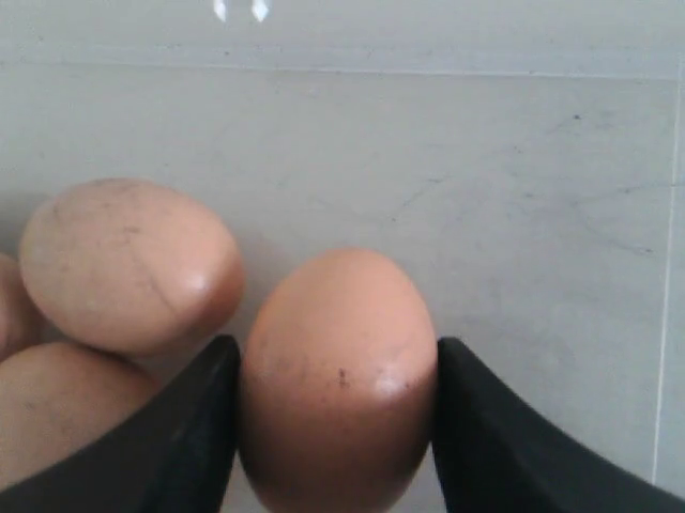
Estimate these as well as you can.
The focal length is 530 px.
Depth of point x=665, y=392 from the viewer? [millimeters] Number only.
119
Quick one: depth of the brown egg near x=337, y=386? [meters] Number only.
0.088
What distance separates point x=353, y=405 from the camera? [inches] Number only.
3.4
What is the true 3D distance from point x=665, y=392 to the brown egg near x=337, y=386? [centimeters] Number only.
8.0
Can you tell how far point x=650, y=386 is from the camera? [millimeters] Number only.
120
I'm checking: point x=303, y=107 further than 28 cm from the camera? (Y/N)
N
